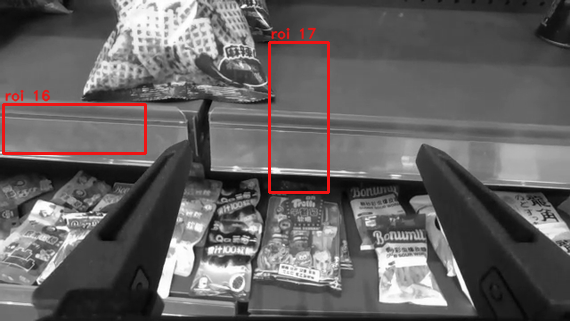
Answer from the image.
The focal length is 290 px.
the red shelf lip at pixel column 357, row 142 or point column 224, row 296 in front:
the red shelf lip at pixel column 357, row 142
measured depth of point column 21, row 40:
28.6 cm
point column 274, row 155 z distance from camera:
20.6 cm
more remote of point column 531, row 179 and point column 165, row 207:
point column 531, row 179
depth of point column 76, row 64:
25.2 cm
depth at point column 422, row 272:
48.0 cm
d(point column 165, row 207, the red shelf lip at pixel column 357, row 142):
14.2 cm
